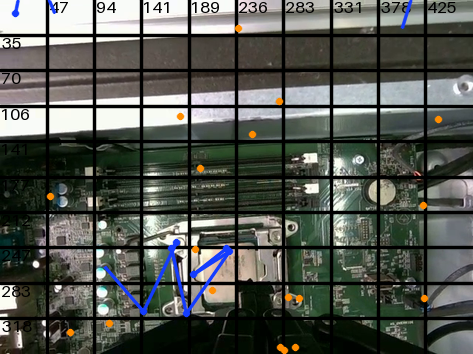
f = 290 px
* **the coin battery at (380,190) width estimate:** 2.3 cm.
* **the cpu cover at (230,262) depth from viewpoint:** 20.7 cm.
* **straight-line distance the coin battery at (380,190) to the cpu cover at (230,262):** 11.9 cm.
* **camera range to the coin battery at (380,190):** 20.9 cm.
